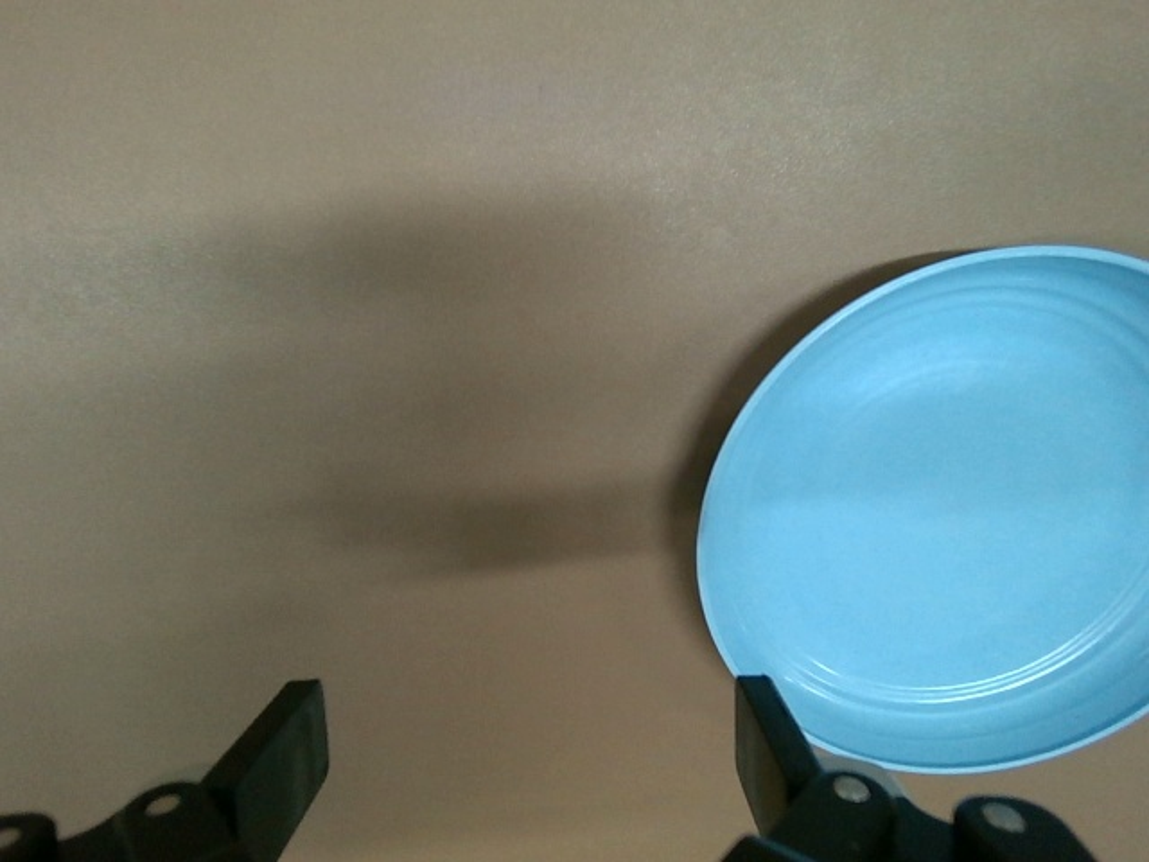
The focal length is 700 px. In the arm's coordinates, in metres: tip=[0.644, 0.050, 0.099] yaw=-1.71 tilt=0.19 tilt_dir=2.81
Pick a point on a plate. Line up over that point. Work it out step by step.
Plate: at (923, 530)
Spot straight below the gripper: (556, 512)
Gap right in the image: about 0.135 m
Gap up in the image: about -0.006 m
Image right, in the arm's axes = (cos(yaw), sin(yaw)) = (cos(-1.71), sin(-1.71)) = (-0.139, -0.990)
Image up, in the arm's axes = (-sin(yaw), cos(yaw)) = (0.990, -0.139)
Move = gap right * image right + gap up * image up = 0.135 * (-0.139, -0.990) + (-0.006) * (0.990, -0.139) = (-0.025, -0.133) m
Goal = tip + move = (0.644, 0.050) + (-0.025, -0.133) = (0.619, -0.083) m
Distance to move = sqrt((-0.025)^2 + (-0.133)^2) = 0.135 m
Lined up before moving (within 0.02 m)? 0.135 >= 0.02, so no
